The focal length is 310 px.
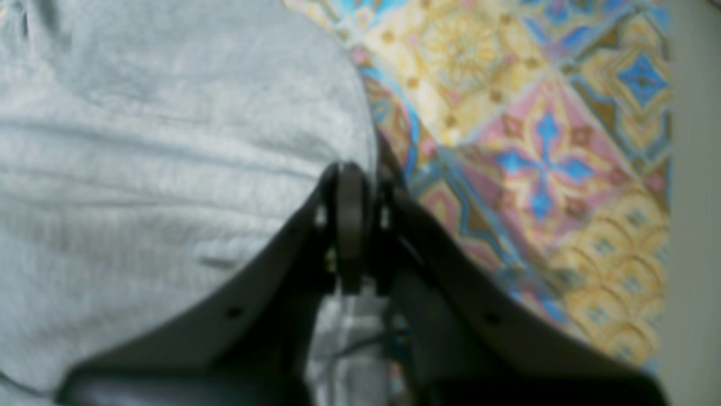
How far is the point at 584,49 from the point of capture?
7.95 inches

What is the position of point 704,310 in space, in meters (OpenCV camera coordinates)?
(0.218, 0.068, 0.191)

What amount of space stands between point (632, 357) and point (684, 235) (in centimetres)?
8.5

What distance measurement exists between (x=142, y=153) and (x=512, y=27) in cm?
23.1

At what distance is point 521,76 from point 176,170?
0.209 metres

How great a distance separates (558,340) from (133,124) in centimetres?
19.5

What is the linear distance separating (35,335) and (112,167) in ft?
0.292

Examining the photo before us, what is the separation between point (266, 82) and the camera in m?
0.158

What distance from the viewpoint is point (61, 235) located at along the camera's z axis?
5.94 inches

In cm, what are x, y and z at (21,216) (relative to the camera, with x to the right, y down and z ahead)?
(-16.8, 0.7, 15.0)

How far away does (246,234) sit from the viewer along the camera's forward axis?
156 millimetres

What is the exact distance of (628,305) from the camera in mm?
186

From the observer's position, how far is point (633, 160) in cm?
19.7

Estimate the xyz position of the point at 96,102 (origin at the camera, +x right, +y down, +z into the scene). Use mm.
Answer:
(-137, -52, 158)

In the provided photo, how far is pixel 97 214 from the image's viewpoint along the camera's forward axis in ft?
0.502

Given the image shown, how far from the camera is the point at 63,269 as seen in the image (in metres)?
0.150

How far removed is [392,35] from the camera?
190mm

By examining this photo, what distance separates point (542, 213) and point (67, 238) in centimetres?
25.8
